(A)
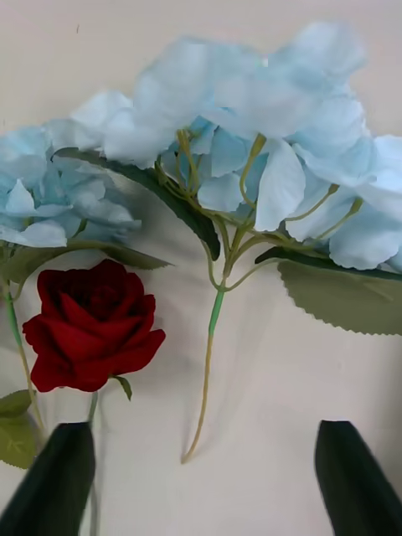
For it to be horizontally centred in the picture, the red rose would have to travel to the right.
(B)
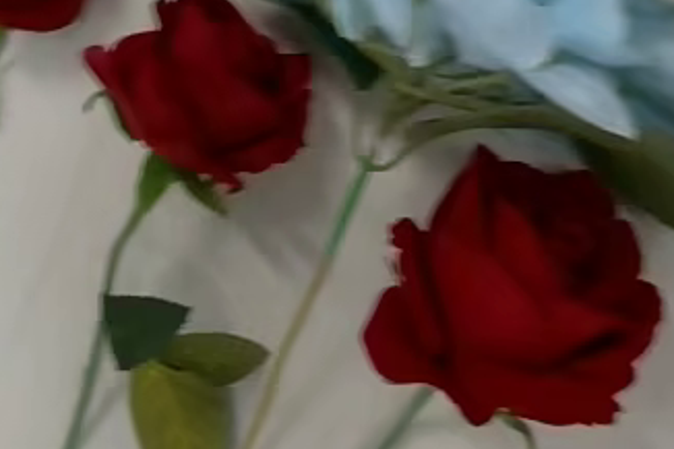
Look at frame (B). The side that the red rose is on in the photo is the right.
